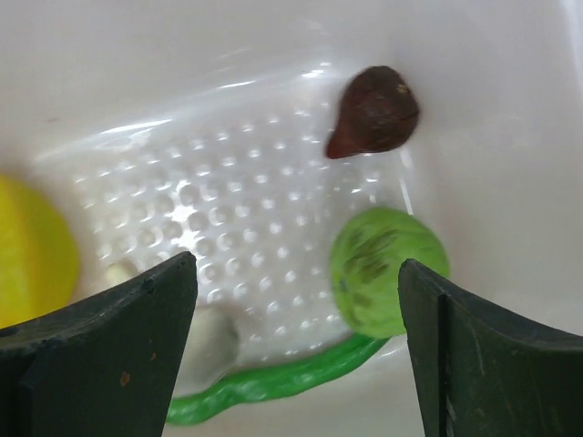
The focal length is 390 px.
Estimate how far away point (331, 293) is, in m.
0.273
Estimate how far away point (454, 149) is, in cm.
25.3
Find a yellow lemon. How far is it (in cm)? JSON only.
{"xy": [8, 248], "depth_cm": 21.8}
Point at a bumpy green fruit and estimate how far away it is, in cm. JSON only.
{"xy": [384, 238], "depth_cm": 20.3}
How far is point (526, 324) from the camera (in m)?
0.080
